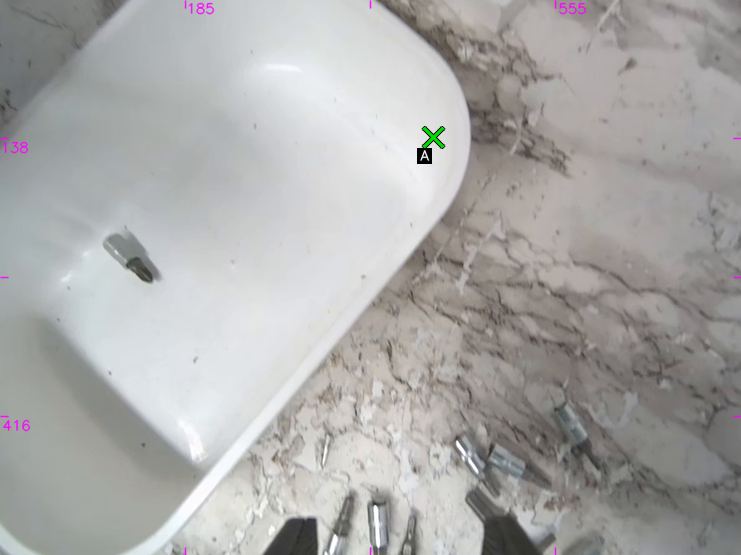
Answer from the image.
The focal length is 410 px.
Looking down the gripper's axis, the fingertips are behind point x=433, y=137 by 15.5cm.
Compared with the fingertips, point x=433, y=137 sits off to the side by 2.0cm to the right.
